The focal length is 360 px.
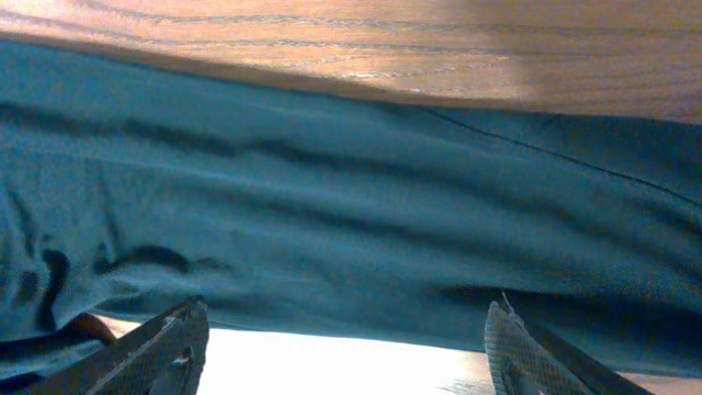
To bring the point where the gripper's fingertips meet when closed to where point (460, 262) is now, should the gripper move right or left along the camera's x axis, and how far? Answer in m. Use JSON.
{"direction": "right", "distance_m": 0.057}

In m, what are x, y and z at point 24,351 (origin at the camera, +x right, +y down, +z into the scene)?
(-0.238, 0.115, 0.260)

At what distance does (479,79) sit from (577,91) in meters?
0.041

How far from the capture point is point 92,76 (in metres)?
0.214

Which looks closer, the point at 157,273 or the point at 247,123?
the point at 247,123

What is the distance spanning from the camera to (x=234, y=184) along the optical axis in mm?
203

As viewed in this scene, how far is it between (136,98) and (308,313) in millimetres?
163

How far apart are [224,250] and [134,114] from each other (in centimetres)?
9.8

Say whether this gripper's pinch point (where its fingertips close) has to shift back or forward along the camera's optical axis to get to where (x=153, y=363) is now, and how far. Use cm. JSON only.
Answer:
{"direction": "back", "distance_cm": 2.8}

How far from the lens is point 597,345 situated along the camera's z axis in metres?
0.171

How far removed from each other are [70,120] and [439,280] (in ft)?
0.803

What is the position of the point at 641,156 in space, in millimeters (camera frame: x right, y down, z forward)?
(127, -17, 152)

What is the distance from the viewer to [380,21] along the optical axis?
0.168 metres

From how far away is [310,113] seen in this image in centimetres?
18.5

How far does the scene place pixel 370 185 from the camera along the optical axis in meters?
0.185

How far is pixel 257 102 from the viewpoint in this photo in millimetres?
191

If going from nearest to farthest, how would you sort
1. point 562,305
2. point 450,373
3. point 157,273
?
point 562,305 → point 450,373 → point 157,273

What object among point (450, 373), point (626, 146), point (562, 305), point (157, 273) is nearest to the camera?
point (626, 146)

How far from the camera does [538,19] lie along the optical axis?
0.499 feet

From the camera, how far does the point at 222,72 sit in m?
0.193

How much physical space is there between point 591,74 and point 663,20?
3.0cm

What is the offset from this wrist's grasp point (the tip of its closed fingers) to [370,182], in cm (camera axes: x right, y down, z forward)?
(1.2, -4.2, 9.0)

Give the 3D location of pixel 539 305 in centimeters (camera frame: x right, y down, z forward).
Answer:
(9.5, 5.5, 17.6)

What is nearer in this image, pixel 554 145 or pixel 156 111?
pixel 554 145

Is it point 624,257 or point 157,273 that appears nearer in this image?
point 624,257

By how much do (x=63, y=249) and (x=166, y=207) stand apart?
3.59 inches

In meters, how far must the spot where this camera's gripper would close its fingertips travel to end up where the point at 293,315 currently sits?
0.127
